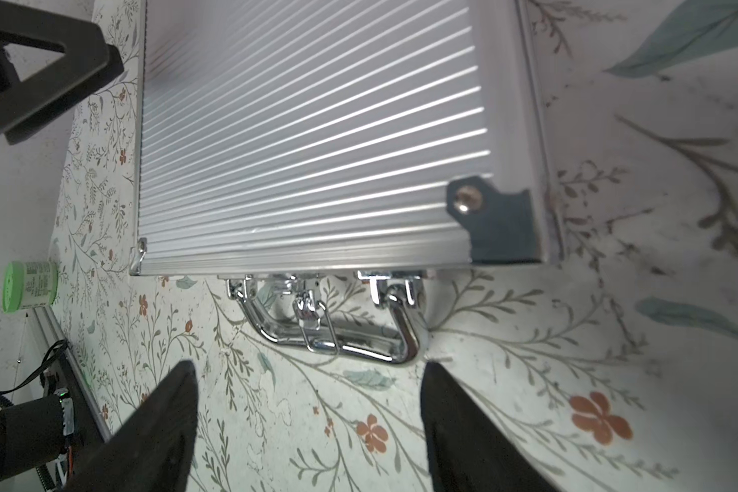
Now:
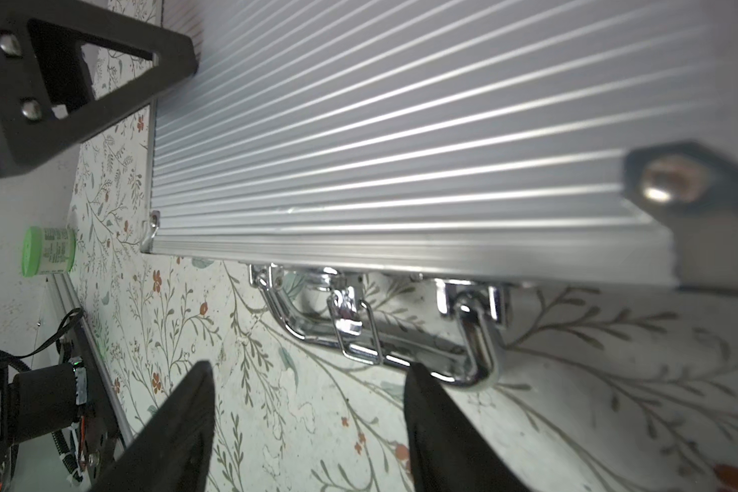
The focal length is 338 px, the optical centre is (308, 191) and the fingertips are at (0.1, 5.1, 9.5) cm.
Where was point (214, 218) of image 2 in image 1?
[193, 241]
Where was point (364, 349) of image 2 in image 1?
[324, 343]
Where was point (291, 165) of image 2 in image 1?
[252, 195]
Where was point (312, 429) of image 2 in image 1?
[289, 422]
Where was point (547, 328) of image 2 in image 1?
[460, 310]
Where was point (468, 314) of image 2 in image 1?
[395, 302]
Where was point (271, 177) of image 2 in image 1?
[237, 205]
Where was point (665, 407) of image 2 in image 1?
[538, 360]
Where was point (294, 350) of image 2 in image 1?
[271, 354]
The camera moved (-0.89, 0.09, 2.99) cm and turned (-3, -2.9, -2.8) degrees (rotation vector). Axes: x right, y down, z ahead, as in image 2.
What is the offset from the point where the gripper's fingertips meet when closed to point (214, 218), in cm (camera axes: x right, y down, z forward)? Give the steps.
In image 1: (193, 241)
Lens distortion: small
With the camera's turn undone = (193, 241) rotated by (3, 2.9, 2.8) degrees = (211, 217)
Parallax in x = 211 - 214 = -3 px, too small to triangulate
Depth by eye: about 13.2 cm
Right of the camera = (x - centre x) * depth / focal length = (214 - 308) * 13.2 / 338 = -3.7 cm
Down from the camera = (y - centre y) * depth / focal length = (218 - 191) * 13.2 / 338 = 1.1 cm
From the fingertips = (right, down, depth) - fingertips = (-3.7, 1.1, 13.2) - (0.1, 5.1, 9.5) = (-3.8, -4.0, 3.7) cm
If I closed now, would that point be between the fingertips? no
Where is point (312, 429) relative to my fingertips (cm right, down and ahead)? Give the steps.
In image 1: (289, 422)
Lens distortion: small
With the camera's turn undone = (289, 422) rotated by (3, 2.9, 2.8) degrees = (296, 396)
Parallax in y = 396 - 429 = -33 px
Pixels from centre = 396 - 191 = 205 px
Depth = (focal length * move down - pixels from centre * move ahead) / parallax = (338 * 0.09 - 205 * 2.99) / (-33) = (30.42 - 612.95) / (-33) = -582.53 / (-33) = 17.7 cm
Right of the camera: about 0.2 cm
Down from the camera: about 11.6 cm
From the fingertips = (right, down, depth) - fingertips = (0.2, 11.6, 17.7) - (0.1, 5.1, 9.5) = (0.1, 6.5, 8.2) cm
If I closed now, would that point be between the fingertips? no
